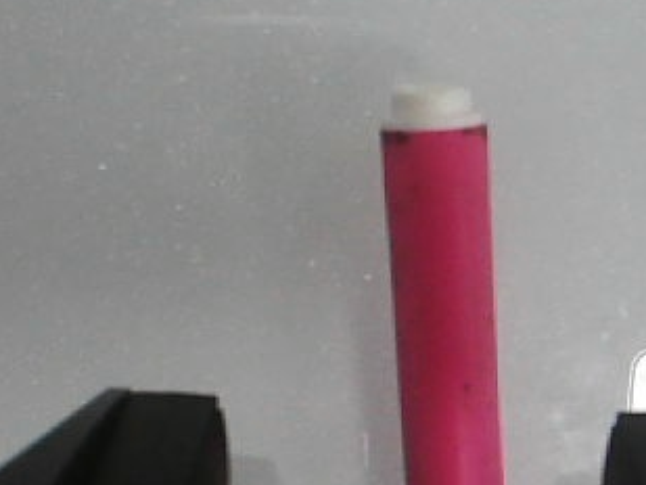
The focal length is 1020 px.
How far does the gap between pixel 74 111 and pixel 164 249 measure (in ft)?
0.079

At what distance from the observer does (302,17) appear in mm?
155

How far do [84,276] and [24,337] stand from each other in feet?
0.043

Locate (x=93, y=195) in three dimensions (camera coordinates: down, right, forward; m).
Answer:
(-0.007, -0.034, 0.159)

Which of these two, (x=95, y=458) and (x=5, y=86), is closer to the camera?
(x=95, y=458)

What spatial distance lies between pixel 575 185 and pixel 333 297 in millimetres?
42

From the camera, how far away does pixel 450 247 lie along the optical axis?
0.143 meters

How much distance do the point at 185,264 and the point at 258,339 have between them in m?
0.016

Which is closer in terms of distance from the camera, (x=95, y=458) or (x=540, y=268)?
(x=95, y=458)

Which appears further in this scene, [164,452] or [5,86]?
[5,86]

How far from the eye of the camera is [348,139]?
0.516 ft

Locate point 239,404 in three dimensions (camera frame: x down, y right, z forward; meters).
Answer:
(0.025, -0.013, 0.164)

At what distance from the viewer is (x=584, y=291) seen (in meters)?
0.161

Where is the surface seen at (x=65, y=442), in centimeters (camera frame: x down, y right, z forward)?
(1.9, -2.4, 10.0)

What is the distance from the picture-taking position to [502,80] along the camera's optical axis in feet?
0.510

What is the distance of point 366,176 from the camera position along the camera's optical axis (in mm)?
158

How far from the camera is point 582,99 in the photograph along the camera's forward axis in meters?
0.156

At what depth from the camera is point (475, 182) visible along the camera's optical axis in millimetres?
142

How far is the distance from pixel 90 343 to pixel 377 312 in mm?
44

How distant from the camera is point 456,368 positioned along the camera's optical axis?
147 mm

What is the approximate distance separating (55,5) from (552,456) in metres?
0.103
